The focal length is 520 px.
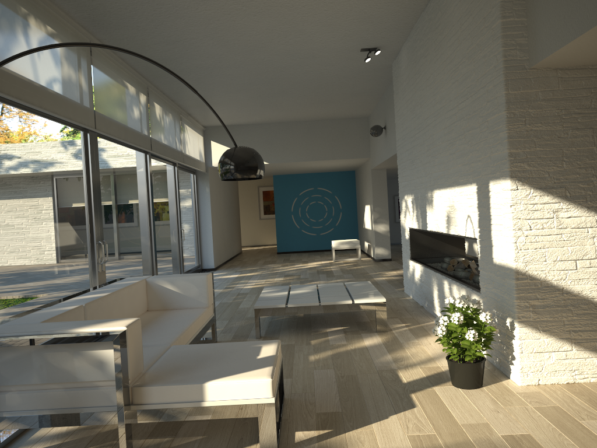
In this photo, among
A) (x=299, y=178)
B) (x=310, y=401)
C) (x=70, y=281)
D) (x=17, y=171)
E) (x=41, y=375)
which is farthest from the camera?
(x=299, y=178)

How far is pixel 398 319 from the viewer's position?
5251mm

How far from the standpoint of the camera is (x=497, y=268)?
3.48 m

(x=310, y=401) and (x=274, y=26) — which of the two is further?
(x=274, y=26)

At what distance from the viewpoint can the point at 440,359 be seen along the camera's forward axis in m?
3.84

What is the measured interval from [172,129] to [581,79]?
6398 mm

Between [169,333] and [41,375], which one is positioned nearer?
[41,375]

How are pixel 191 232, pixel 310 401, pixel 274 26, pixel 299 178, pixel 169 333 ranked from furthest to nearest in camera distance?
pixel 299 178
pixel 191 232
pixel 274 26
pixel 169 333
pixel 310 401

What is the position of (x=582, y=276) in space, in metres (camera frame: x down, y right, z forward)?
(0.36, 1.75, 3.19)

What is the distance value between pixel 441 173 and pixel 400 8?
1.66 metres

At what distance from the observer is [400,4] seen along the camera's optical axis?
489cm

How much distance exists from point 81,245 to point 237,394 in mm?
3041

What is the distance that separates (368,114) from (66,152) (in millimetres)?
6980

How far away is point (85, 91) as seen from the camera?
5017 mm

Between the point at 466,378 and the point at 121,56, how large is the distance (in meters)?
5.01

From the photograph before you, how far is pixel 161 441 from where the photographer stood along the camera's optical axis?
2.70 metres

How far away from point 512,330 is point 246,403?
70.5 inches

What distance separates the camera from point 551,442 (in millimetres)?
2443

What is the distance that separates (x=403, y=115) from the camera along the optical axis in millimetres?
6354

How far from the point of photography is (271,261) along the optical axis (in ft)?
40.9

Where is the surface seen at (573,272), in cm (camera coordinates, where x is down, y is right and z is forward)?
(34, 170, 319)

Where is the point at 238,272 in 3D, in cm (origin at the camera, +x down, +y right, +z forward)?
(111, -120, 1036)

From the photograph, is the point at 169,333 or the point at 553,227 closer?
the point at 553,227
